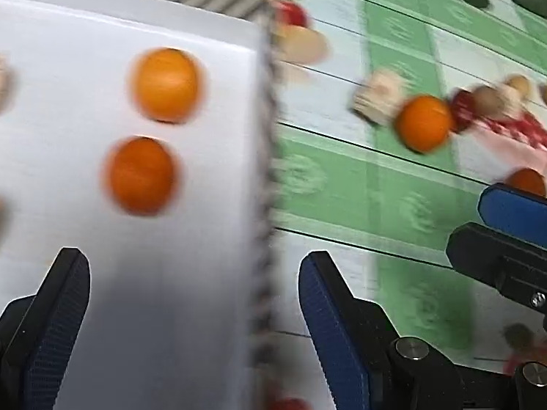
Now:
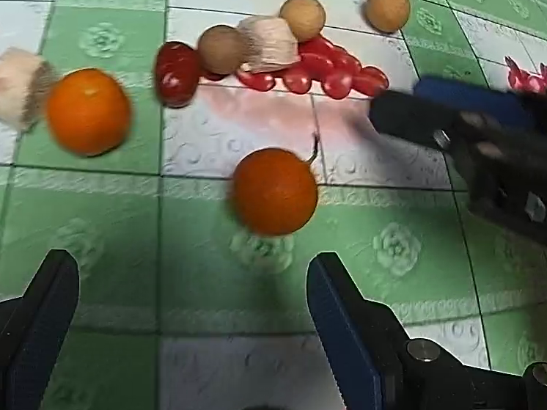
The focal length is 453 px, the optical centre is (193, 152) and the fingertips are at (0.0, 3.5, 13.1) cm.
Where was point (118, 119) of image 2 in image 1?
[444, 133]
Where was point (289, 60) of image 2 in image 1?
[517, 117]
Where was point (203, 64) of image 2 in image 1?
[474, 108]
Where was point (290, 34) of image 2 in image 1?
[520, 100]
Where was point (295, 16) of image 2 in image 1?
[518, 88]
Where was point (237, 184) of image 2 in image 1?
[513, 185]
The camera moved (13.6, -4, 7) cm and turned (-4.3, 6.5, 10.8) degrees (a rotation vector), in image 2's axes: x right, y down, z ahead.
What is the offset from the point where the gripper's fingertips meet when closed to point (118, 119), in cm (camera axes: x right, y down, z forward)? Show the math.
Same point in image 1: (444, 133)
Lens distortion: too large to triangulate
Depth ≈ 16.3 cm
Right of the camera = (x − centre x) × depth / focal length = (118 − 193) × 16.3 / 453 = -2.7 cm
Down from the camera = (y − centre y) × depth / focal length = (119 − 152) × 16.3 / 453 = -1.2 cm
Offset = (right, down, depth) − fingertips = (-2.7, -1.2, 16.3) − (0.0, 3.5, 13.1) = (-2.7, -4.7, 3.2) cm
Between the fingers? no
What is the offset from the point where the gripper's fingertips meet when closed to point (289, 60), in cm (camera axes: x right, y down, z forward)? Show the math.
Same point in image 1: (517, 117)
Lens distortion: too large to triangulate
Depth ≈ 19.5 cm
Right of the camera ≈ 4.3 cm
Down from the camera ≈ -4.1 cm
Offset = (right, down, depth) − fingertips = (4.3, -4.1, 19.5) − (0.0, 3.5, 13.1) = (4.3, -7.6, 6.4) cm
Between the fingers? no
